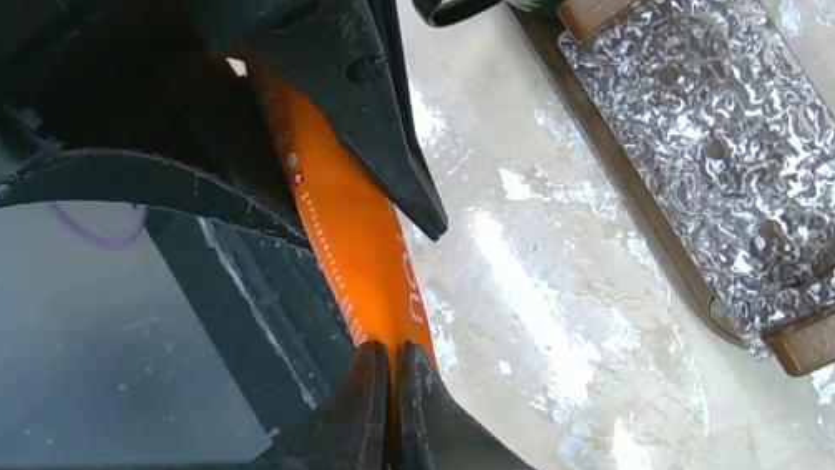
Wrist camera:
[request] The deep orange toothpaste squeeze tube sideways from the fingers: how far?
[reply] 10mm left
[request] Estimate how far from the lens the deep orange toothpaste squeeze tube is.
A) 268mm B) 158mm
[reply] B)
